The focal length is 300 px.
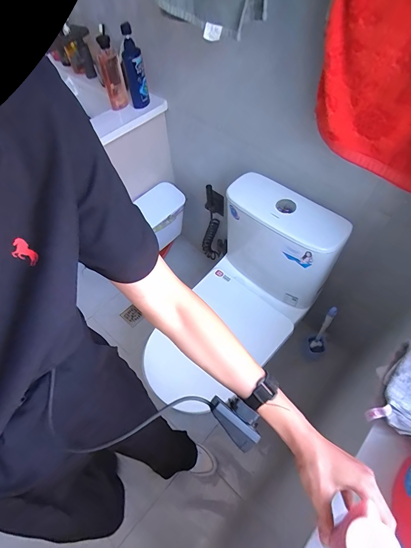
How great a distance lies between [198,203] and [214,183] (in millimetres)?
258

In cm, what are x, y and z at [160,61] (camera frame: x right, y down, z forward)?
(-15.6, -73.9, 105.2)

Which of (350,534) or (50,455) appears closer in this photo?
(350,534)

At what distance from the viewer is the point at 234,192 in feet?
2.958

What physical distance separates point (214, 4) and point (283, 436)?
31.24 inches

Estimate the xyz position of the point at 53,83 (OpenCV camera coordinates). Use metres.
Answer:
(-0.106, -0.133, 0.211)

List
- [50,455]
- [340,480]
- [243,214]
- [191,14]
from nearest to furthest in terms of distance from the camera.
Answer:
[340,480], [50,455], [191,14], [243,214]

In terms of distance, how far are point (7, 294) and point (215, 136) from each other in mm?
1007

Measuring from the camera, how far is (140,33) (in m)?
1.026

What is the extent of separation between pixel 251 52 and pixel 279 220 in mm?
462

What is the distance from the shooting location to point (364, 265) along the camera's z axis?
107.6 centimetres

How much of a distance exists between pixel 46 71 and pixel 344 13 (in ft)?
1.716

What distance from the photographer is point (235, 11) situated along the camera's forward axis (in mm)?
604

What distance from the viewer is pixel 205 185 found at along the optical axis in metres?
1.228

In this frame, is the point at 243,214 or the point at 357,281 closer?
the point at 243,214

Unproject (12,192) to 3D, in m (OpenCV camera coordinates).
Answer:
(-0.136, -0.057, 0.213)

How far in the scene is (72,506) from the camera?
54.4 centimetres

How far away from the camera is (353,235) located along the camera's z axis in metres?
0.999

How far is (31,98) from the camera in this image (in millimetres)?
200

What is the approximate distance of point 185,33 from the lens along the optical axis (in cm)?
95.5

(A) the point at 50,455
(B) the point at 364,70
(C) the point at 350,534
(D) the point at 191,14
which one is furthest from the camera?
(D) the point at 191,14

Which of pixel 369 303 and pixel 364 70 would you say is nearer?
pixel 364 70

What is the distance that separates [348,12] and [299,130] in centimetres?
35.3
